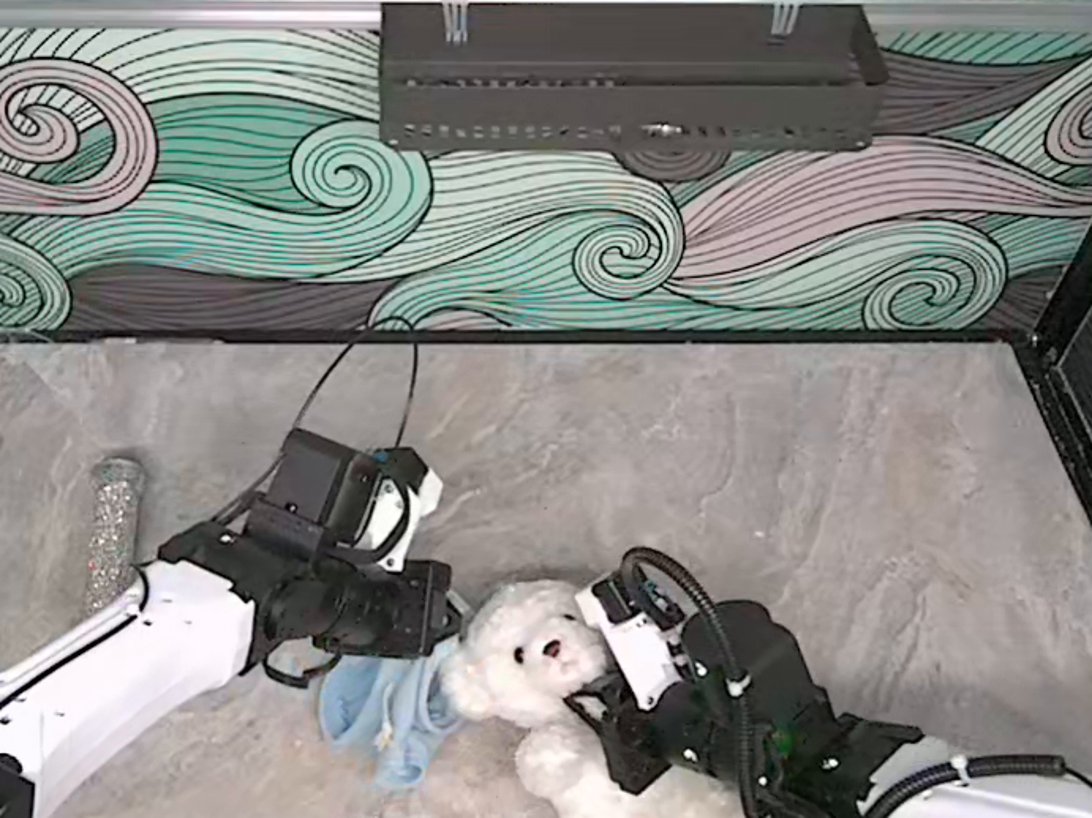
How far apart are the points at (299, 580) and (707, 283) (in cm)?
72.4
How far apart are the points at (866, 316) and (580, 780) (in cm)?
69.8
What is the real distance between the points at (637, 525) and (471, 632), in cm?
26.1
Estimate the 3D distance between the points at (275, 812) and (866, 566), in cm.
56.6
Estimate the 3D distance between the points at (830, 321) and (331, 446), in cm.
75.6
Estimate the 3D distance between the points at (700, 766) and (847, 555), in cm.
38.4
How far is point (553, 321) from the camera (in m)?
1.286
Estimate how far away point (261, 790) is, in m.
0.913
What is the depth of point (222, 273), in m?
1.245
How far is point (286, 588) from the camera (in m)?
0.643
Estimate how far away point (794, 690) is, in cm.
68.1
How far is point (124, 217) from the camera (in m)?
1.148
